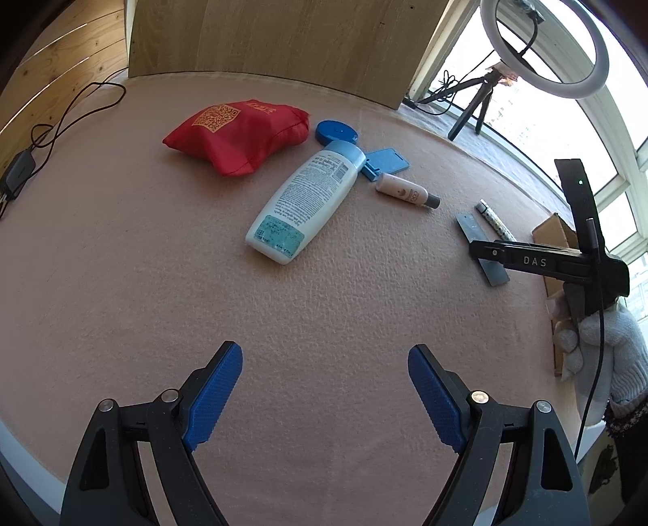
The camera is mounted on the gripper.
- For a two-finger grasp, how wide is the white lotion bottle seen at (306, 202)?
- About 0.045 metres.
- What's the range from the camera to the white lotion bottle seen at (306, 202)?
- About 0.177 metres.
